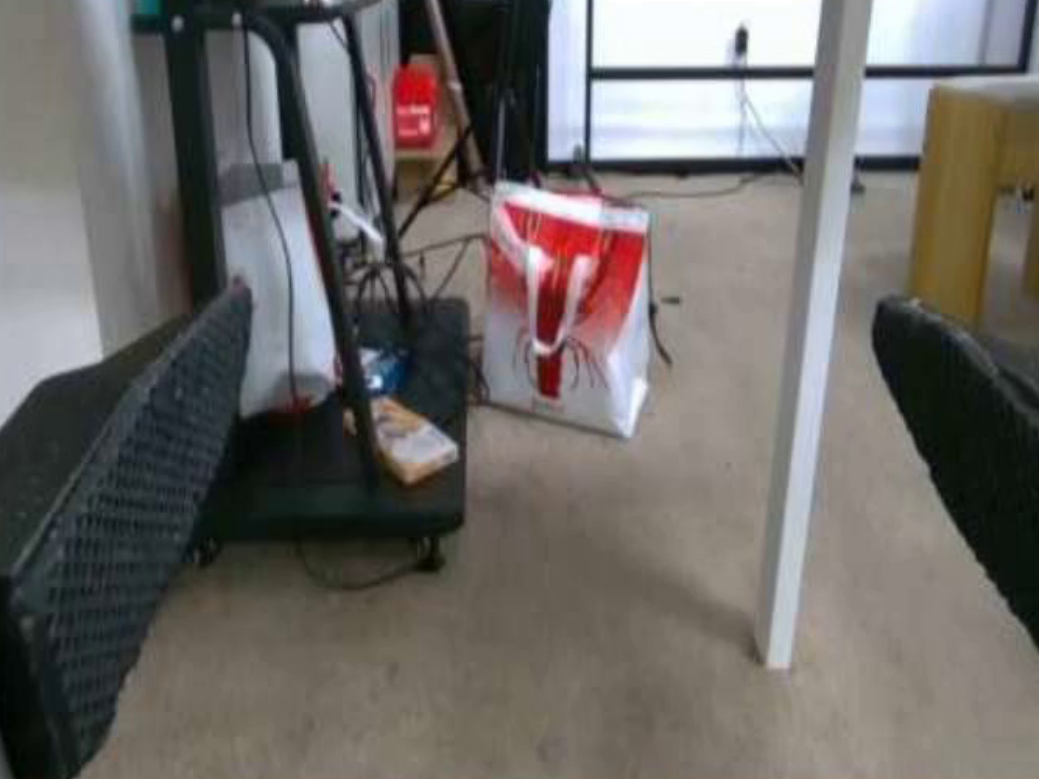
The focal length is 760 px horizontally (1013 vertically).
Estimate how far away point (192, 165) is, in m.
0.970
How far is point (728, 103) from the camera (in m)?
2.945
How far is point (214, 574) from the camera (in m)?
1.049
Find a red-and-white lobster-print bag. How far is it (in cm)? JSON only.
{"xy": [567, 254], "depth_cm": 130.5}
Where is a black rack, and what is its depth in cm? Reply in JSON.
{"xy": [302, 480], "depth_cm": 108.6}
